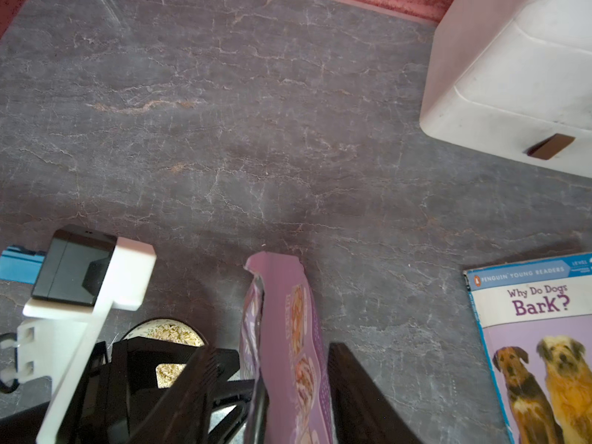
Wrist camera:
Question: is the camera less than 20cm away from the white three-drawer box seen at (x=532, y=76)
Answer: no

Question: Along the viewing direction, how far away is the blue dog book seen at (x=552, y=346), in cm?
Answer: 32.7cm

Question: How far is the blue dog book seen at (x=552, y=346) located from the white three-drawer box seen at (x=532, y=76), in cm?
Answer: 28.0cm

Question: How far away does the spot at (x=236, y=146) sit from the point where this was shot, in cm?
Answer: 36.1cm

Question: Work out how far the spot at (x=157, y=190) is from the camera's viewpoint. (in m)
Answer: 0.339m

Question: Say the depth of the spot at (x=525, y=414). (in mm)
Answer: 315mm

